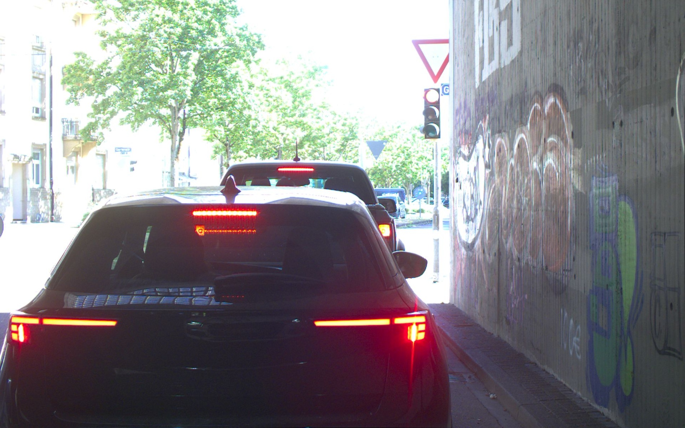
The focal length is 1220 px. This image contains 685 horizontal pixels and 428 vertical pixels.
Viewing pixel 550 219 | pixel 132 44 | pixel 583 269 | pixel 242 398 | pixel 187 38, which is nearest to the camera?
pixel 242 398

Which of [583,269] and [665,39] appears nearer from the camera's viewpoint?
[665,39]

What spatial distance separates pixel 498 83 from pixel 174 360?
353 inches

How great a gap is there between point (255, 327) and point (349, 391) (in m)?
0.40

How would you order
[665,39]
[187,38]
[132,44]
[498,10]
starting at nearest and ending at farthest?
[665,39], [498,10], [187,38], [132,44]

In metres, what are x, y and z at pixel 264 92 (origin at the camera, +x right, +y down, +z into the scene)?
(-3.51, -5.42, 56.68)

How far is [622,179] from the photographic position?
7478 millimetres

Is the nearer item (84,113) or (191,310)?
(191,310)

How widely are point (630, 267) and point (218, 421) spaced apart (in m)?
3.70

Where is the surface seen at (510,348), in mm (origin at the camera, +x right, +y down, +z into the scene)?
(1581, 1283, 11332)

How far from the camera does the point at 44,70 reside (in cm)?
5863

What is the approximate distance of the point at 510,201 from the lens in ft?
38.9

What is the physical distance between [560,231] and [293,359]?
5.49m

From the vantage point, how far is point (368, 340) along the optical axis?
14.2 feet

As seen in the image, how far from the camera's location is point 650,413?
22.5ft

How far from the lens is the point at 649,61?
6.90m

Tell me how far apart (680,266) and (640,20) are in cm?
160

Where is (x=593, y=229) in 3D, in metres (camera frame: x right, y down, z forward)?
(1.72, 0.13, 8.30)

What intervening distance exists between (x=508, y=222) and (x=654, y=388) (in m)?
5.24

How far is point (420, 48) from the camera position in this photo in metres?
19.3

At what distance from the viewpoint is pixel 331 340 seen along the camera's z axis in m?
4.27

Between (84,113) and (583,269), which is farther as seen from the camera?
(84,113)

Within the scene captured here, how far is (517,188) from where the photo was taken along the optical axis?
11486 mm
